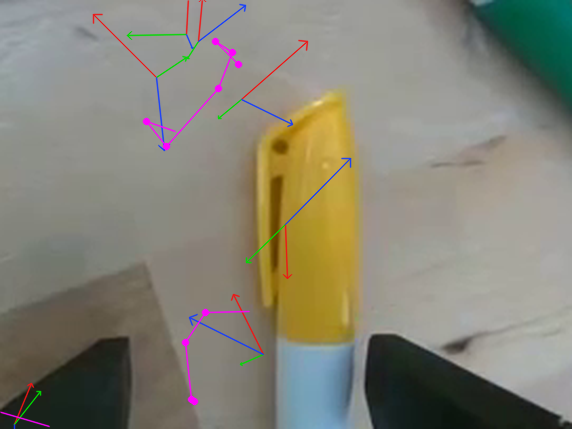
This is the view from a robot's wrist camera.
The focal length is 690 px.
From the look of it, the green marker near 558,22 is 93 millimetres from the camera.
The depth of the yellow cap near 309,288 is 83 millimetres.
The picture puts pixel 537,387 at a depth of 98 millimetres.
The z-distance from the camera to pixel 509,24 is 93 millimetres.
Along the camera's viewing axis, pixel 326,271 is 83 millimetres out.
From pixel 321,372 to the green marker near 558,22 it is 53 millimetres.
